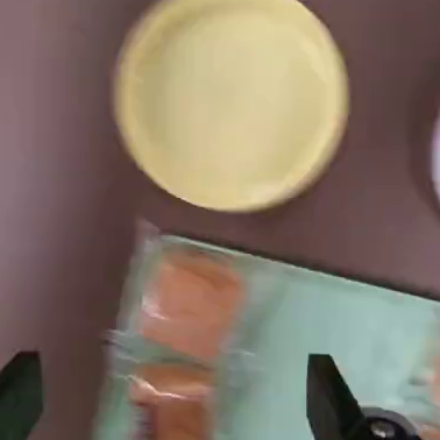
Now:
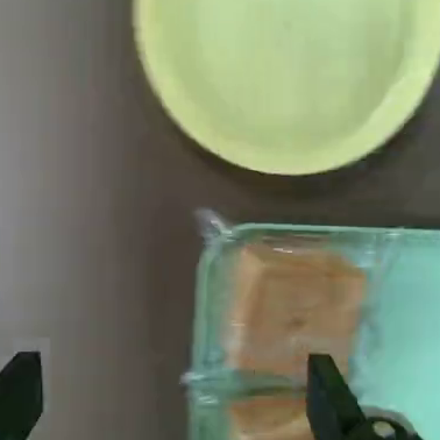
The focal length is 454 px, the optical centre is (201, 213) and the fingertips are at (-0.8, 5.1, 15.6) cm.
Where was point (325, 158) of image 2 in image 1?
[236, 202]
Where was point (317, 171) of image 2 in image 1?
[227, 210]
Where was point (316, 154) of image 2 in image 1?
[231, 197]
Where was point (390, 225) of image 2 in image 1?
[280, 259]
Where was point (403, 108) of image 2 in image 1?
[302, 176]
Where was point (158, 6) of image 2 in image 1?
[133, 88]
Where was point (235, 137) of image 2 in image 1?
[178, 175]
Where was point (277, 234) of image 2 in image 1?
[190, 247]
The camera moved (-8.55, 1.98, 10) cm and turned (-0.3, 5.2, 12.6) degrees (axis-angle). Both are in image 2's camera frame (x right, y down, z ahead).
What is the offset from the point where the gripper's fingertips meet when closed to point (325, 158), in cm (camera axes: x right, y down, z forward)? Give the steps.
Match in image 1: (236, 202)
Lens distortion: small
Without the rotation = (236, 202) rotated by (0.3, -5.2, -12.6) degrees = (192, 197)
Parallax in x = 192 - 325 = -133 px
Pixels from centre = 192 - 201 = -9 px
Depth = (focal length × move right - pixels from centre × move ahead) / parallax = (454 × (-8.55) - (-9) × 10) / (-133) = (-3881.7 - (-90)) / (-133) = -3791.7 / (-133) = 28.5 cm
Right of the camera = (x - centre x) × depth / focal length = (325 - 201) × 28.5 / 454 = 7.8 cm
Down from the camera = (y - centre y) × depth / focal length = (158 - 213) × 28.5 / 454 = -3.5 cm
Offset = (right, down, depth) - fingertips = (7.8, -3.5, 28.5) - (-0.8, 5.1, 15.6) = (8.6, -8.6, 12.9) cm
Between the fingers? no
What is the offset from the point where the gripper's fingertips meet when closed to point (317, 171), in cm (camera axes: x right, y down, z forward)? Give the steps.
Match in image 1: (227, 210)
Lens distortion: small
Without the rotation = (227, 210) rotated by (0.3, -5.2, -12.6) degrees = (185, 207)
Parallax in x = 185 - 317 = -132 px
Pixels from centre = 185 - 201 = -16 px
Depth = (focal length × move right - pixels from centre × move ahead) / parallax = (454 × (-8.55) - (-16) × 10) / (-132) = (-3881.7 - (-160)) / (-132) = -3721.7 / (-132) = 28.2 cm
Right of the camera = (x - centre x) × depth / focal length = (317 - 201) × 28.2 / 454 = 7.2 cm
Down from the camera = (y - centre y) × depth / focal length = (171 - 213) × 28.2 / 454 = -2.6 cm
Offset = (right, down, depth) - fingertips = (7.2, -2.6, 28.2) - (-0.8, 5.1, 15.6) = (8.0, -7.7, 12.6) cm
Between the fingers? no
